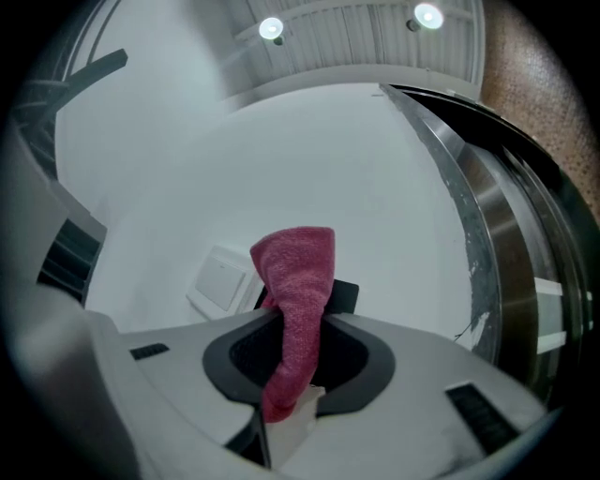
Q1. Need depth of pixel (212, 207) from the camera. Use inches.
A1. 8.7 inches

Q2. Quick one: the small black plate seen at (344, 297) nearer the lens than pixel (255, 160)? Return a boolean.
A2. true

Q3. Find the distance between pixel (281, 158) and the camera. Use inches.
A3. 9.8 inches

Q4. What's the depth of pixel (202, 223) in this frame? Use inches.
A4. 8.0 inches

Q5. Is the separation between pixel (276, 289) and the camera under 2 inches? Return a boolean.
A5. false

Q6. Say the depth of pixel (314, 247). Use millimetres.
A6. 97 millimetres

